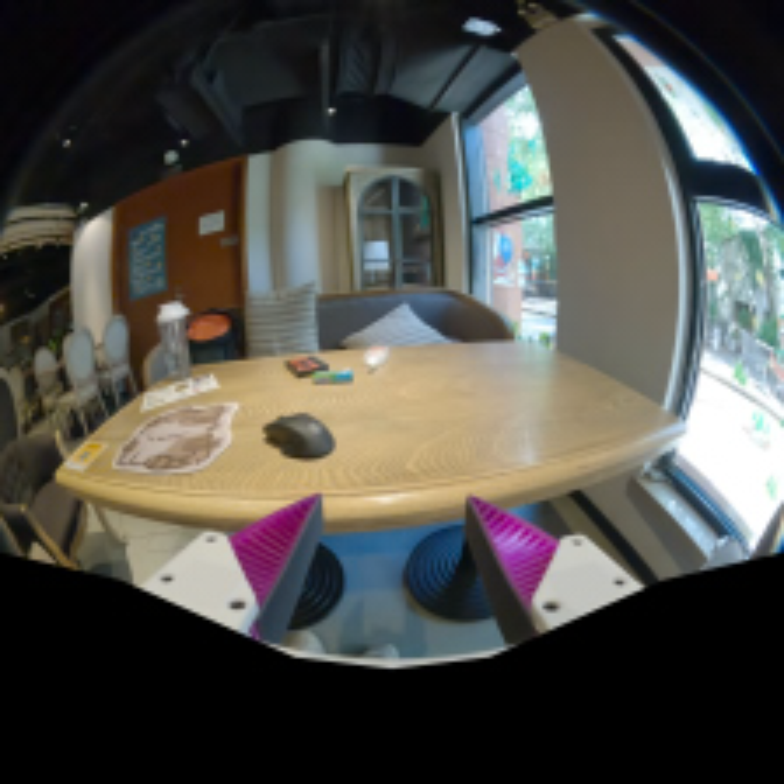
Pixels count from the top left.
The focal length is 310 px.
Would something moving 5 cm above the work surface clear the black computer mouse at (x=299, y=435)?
yes

